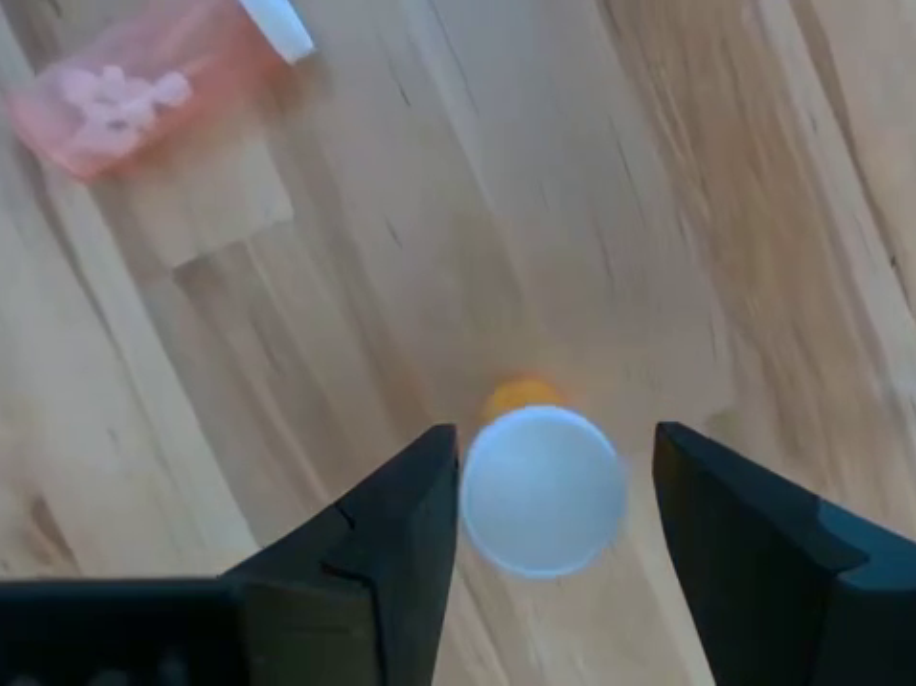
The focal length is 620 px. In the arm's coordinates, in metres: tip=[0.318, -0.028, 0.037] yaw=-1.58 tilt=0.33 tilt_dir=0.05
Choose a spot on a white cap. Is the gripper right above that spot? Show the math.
White cap: at (541, 489)
Going straight down, the gripper lands at: (568, 448)
Gap right in the image ≈ -0.005 m
Gap up in the image ≈ -0.003 m
Image right, in the arm's axes = (cos(yaw), sin(yaw)) = (cos(-1.58), sin(-1.58)) = (-0.009, -1.000)
Image up, in the arm's axes = (-sin(yaw), cos(yaw)) = (1.000, -0.009)
Move = gap right × image right + gap up × image up = -0.005 × (-0.009, -1.000) + (-0.003) × (1.000, -0.009) = (-0.003, 0.005) m
Goal = tip + move = (0.318, -0.028) + (-0.003, 0.005) = (0.315, -0.023) m
Distance to move = √((-0.003)² + 0.005²) = 0.006 m
Lined up (within 0.02 m)? 0.006 < 0.02, so yes
